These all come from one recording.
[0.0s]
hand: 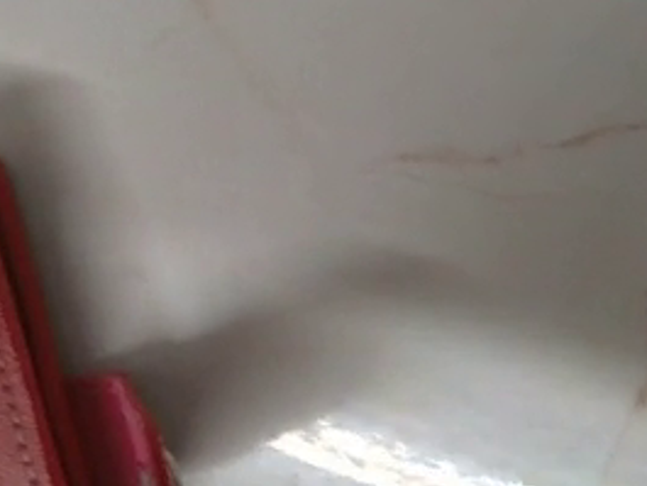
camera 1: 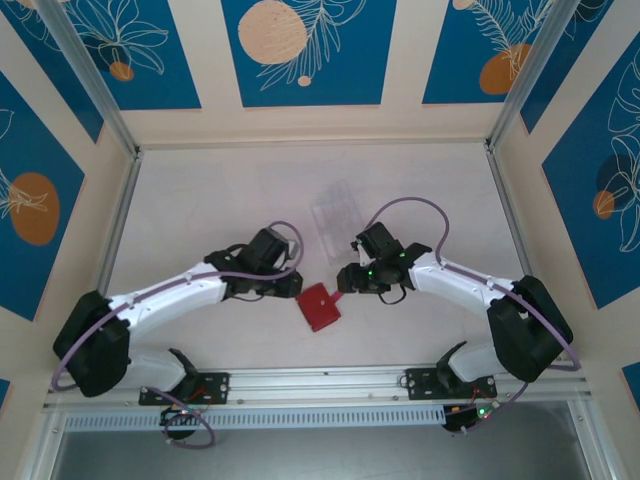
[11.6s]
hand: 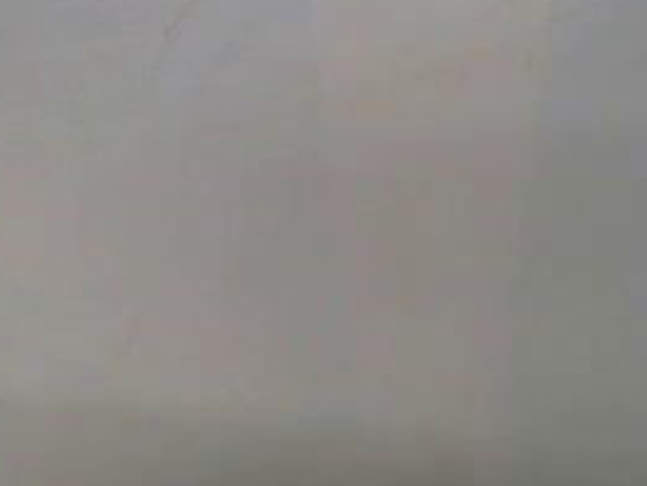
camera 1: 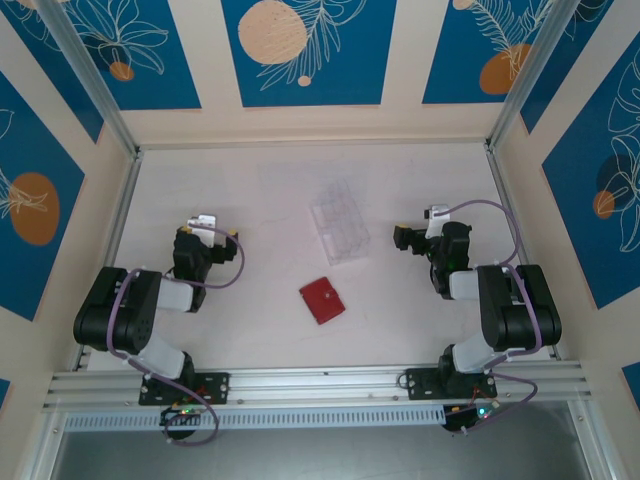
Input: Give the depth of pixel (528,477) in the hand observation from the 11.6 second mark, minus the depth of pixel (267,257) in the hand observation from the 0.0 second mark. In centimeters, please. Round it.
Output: 3 centimetres
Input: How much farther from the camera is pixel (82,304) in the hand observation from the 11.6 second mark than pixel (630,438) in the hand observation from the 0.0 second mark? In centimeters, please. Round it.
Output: 8 centimetres
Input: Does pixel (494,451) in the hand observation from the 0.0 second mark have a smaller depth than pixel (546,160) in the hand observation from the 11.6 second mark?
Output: yep
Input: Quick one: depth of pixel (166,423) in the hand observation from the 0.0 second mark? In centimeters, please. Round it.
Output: 16 centimetres
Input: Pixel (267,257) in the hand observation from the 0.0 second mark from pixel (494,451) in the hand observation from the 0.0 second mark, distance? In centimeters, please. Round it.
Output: 4 centimetres
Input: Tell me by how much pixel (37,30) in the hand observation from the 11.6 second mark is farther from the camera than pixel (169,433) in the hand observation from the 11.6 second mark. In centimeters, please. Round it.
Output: 8 centimetres
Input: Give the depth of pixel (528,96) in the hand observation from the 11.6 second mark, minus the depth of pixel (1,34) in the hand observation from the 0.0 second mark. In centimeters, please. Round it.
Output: 8 centimetres
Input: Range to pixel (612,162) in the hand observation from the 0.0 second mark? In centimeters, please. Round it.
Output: 12 centimetres
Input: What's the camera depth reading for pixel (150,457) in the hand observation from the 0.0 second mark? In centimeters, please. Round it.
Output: 15 centimetres
